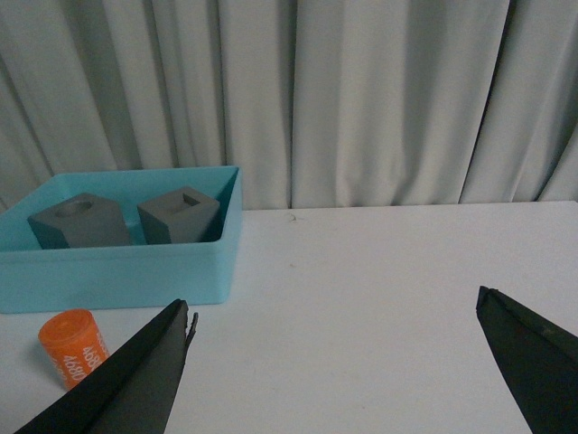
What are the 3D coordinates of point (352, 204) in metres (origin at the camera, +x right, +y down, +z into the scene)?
(0.123, -0.033, 0.702)

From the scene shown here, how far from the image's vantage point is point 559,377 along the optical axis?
0.074m

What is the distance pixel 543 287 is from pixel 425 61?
0.369 m

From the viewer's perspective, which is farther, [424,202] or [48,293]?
[424,202]

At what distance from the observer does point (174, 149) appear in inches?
25.05

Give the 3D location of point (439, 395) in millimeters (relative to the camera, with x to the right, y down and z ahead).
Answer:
(149, 173, 356)

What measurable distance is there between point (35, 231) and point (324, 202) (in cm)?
47.7

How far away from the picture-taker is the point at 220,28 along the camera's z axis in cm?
51.2

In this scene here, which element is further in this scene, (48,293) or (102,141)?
(102,141)

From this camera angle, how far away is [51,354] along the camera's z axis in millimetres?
331

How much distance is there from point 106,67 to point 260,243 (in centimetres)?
36.9

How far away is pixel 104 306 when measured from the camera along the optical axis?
0.467 metres

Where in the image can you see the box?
(118, 272)

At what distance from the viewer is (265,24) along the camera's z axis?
1.698 ft

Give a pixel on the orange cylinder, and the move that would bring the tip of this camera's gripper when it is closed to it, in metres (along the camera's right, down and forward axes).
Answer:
(71, 347), offset (-0.208, 0.094, 0.228)

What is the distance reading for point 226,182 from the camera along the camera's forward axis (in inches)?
24.64

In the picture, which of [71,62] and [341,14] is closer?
[341,14]

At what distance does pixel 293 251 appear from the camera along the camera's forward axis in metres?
0.577

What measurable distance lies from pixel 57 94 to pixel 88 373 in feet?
1.454
